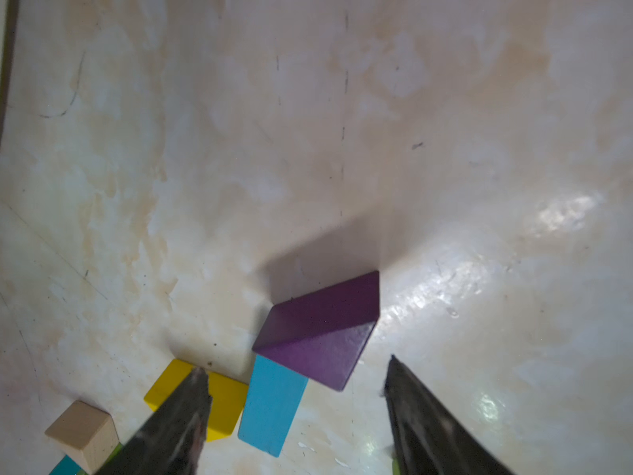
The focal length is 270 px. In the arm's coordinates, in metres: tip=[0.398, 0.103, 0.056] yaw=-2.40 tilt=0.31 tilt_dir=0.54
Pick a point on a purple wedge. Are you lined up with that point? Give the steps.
Purple wedge: pixel (317, 333)
Where the gripper would land: (311, 349)
Offset right in the image ≈ 0.003 m
Offset up in the image ≈ 0.007 m
Image right, in the arm's axes = (cos(yaw), sin(yaw)) = (cos(-2.40), sin(-2.40)) = (-0.737, -0.675)
Image up, in the arm's axes = (-sin(yaw), cos(yaw)) = (0.675, -0.737)
Move = offset right * image right + offset up * image up = 0.003 * (-0.737, -0.675) + 0.007 * (0.675, -0.737) = (0.003, -0.007) m
Goal = tip + move = (0.398, 0.103) + (0.003, -0.007) = (0.401, 0.096) m
Distance to move = sqrt(0.003^2 + (-0.007)^2) = 0.008 m
Lined up (within 0.02 m)? 0.008 < 0.02, so yes
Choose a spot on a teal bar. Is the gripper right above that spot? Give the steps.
Teal bar: pixel (272, 404)
Where the gripper would land: (311, 349)
Offset right in the image ≈ -0.024 m
Offset up in the image ≈ -0.061 m
Image right, in the arm's axes = (cos(yaw), sin(yaw)) = (cos(-2.40), sin(-2.40)) = (-0.737, -0.675)
Image up, in the arm's axes = (-sin(yaw), cos(yaw)) = (0.675, -0.737)
Move = offset right * image right + offset up * image up = -0.024 * (-0.737, -0.675) + (-0.061) * (0.675, -0.737) = (-0.023, 0.061) m
Goal = tip + move = (0.398, 0.103) + (-0.023, 0.061) = (0.375, 0.164) m
Distance to move = sqrt((-0.023)^2 + 0.061^2) = 0.065 m
Lined up (within 0.02 m)? 0.065 >= 0.02, so no
